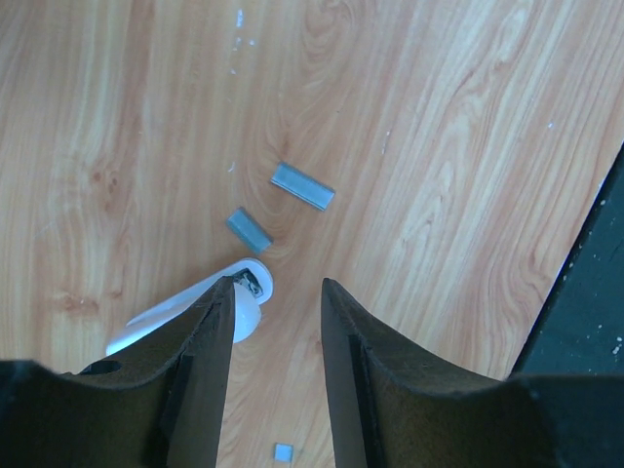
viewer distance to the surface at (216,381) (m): 0.102
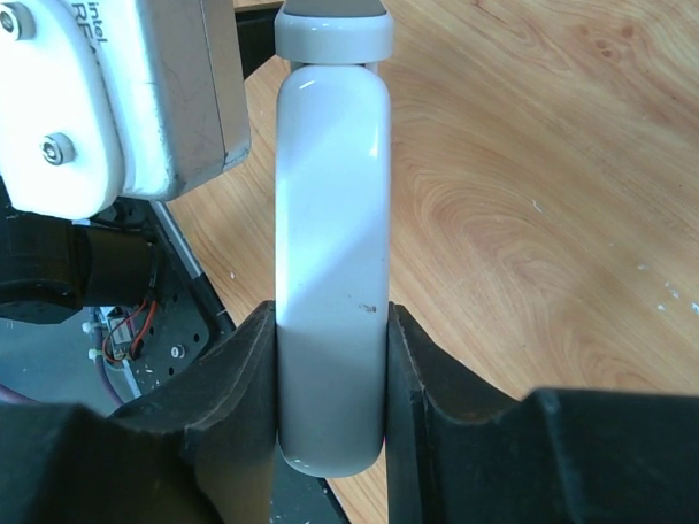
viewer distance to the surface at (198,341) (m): 0.364
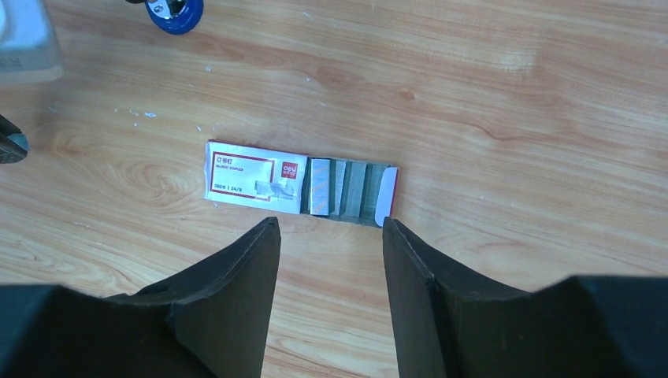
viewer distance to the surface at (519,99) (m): 0.201
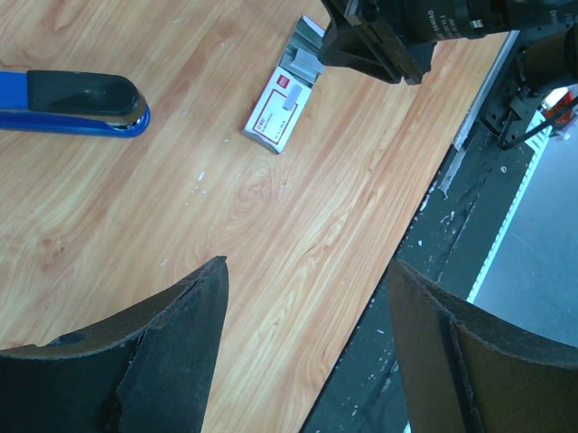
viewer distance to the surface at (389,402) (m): 0.414
